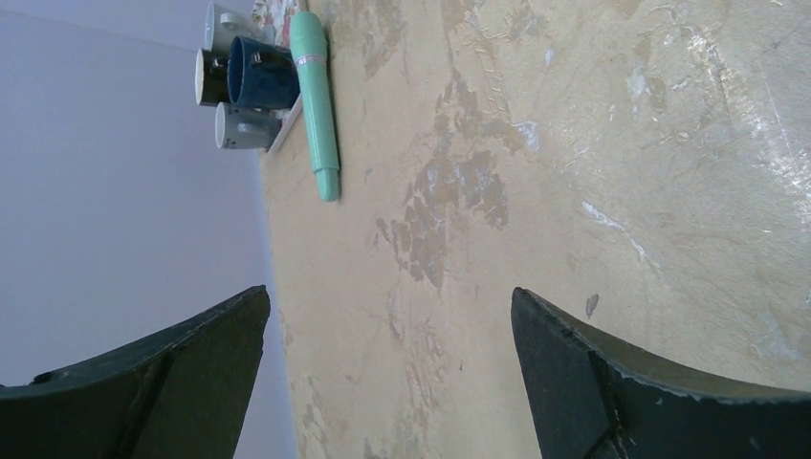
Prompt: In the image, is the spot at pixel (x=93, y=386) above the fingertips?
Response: No

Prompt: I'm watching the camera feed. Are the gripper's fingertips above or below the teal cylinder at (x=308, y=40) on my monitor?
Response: Below

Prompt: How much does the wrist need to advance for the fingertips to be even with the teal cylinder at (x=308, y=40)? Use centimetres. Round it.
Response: About 41 centimetres

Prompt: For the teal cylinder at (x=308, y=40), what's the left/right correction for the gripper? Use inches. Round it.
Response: 4 inches left

